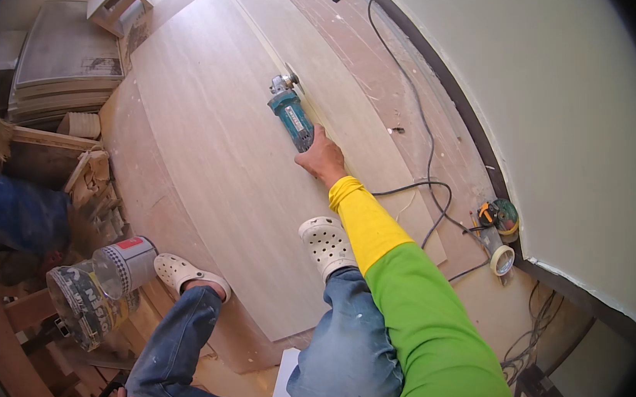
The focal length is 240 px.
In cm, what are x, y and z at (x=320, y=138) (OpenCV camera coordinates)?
(0.5, -13.0, 51.1)

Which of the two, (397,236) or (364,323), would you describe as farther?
(397,236)

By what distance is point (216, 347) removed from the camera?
70.6cm

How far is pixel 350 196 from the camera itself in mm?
424

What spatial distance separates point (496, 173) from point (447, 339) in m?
0.55

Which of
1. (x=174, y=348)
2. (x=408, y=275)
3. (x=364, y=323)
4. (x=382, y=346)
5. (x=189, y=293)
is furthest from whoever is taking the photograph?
(x=189, y=293)

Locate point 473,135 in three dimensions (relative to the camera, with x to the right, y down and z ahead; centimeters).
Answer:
(45.7, -18.3, 57.1)

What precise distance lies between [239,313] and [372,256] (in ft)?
1.78

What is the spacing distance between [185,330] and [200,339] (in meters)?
0.06

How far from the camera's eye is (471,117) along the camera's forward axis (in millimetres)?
521

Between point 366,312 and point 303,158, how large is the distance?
1.120 ft

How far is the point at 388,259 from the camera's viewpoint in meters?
0.33

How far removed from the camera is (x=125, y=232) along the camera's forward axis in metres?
0.66

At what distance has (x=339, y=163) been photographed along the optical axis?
50.1cm

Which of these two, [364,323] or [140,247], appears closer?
[364,323]

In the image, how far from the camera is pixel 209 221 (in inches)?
24.65

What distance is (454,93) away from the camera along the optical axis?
539mm

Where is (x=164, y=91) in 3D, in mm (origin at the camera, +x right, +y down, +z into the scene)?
(-495, -356, 604)

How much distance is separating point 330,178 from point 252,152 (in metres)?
0.25

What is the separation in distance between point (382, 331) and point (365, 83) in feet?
1.90

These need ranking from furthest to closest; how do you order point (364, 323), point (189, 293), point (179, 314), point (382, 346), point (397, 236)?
1. point (189, 293)
2. point (179, 314)
3. point (397, 236)
4. point (364, 323)
5. point (382, 346)

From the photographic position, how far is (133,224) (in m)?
0.67

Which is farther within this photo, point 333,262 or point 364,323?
point 333,262
